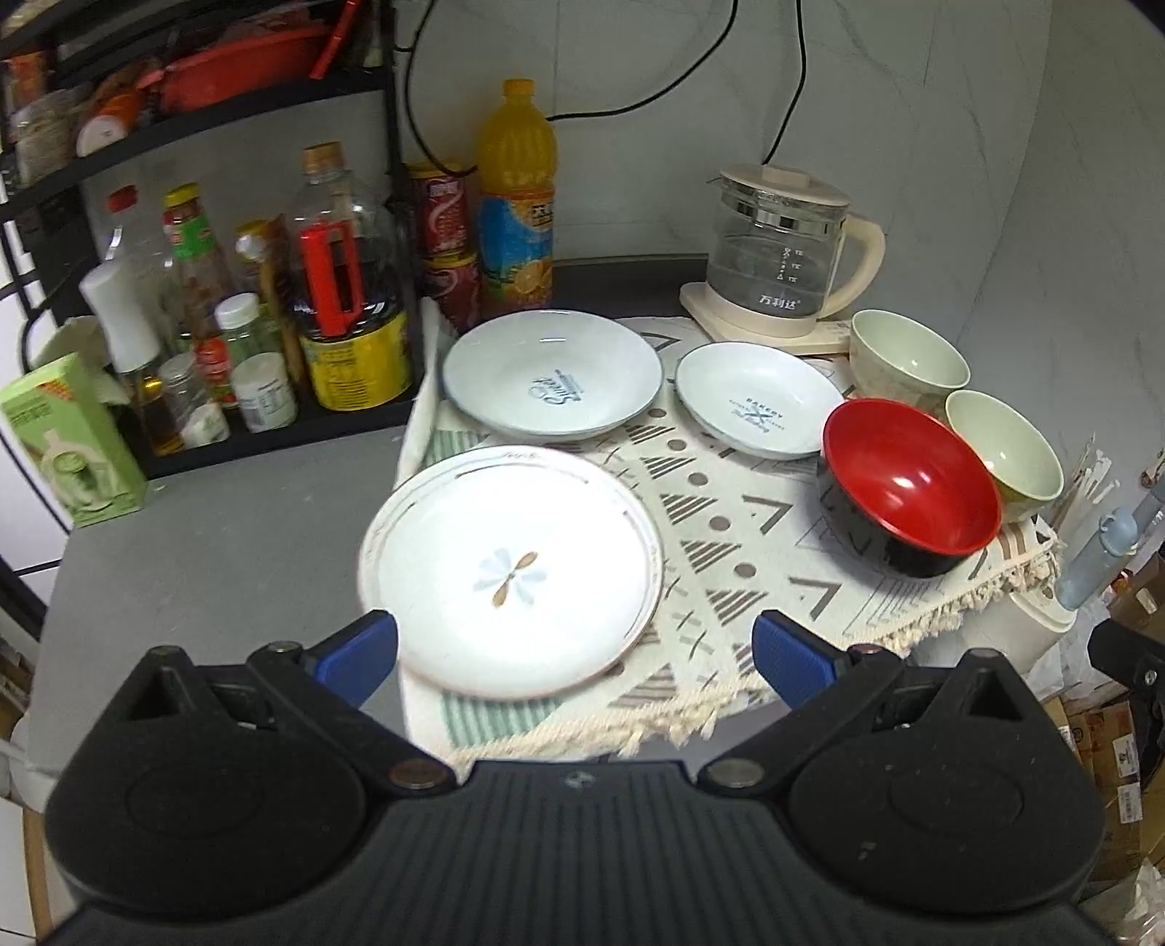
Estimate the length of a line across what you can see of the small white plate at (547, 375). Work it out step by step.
Physical size ≈ 19.2 cm
Edges: (443, 376), (662, 376)
Size in pixels = 662 − 443 = 219 px
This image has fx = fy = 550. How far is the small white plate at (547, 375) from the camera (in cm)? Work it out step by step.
Distance from the camera = focal length × physical size / size in pixels = 550 × 19.2 / 219 = 48.2 cm
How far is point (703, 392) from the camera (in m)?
0.494
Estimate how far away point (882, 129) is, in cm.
56.7
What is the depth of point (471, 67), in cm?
41.9
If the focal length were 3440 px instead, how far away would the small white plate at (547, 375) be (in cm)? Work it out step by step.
Distance from the camera = focal length × physical size / size in pixels = 3440 × 19.2 / 219 = 301.6 cm
